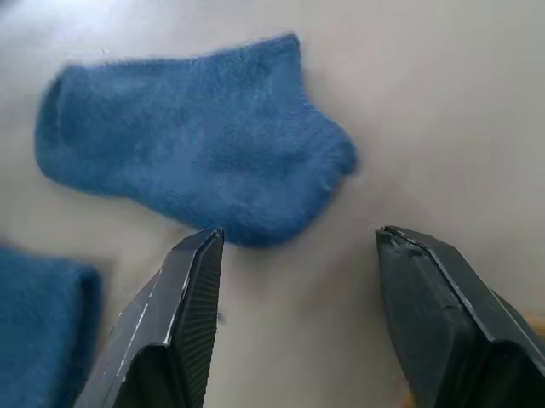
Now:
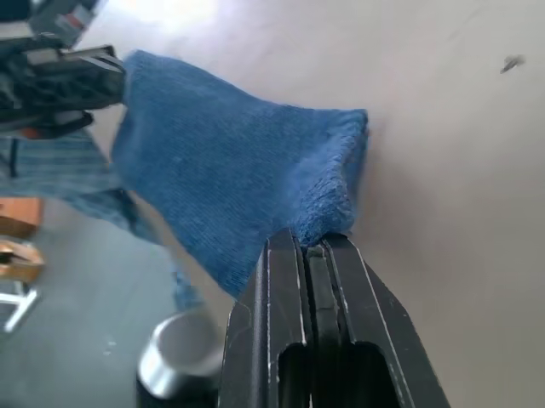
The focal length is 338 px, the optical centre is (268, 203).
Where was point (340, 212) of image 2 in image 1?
moved
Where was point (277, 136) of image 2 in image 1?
moved
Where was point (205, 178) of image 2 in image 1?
moved
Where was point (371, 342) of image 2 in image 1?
on the gripper
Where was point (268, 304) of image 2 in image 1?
on the gripper
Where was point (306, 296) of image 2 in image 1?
on the gripper
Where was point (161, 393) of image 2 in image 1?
out of view
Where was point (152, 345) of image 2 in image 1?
out of view
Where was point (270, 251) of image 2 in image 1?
on the gripper
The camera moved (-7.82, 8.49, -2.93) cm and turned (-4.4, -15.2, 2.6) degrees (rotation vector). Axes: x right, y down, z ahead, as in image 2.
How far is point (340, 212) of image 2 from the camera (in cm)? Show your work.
In image 1: it moved, so can't triangulate
Depth: about 8.9 cm
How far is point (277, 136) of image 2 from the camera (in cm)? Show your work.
In image 1: it moved, so can't triangulate
Depth: about 14.2 cm
